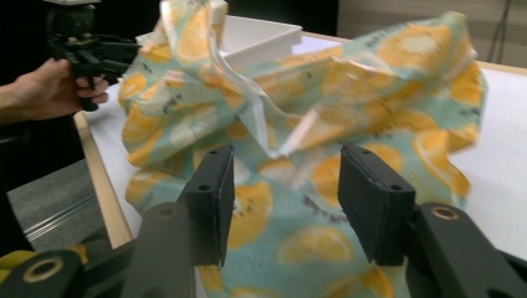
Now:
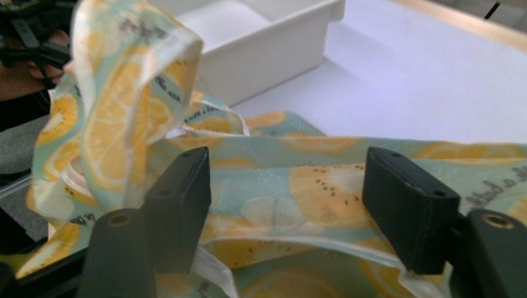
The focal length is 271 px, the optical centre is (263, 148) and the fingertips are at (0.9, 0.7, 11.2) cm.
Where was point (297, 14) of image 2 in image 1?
[272, 37]
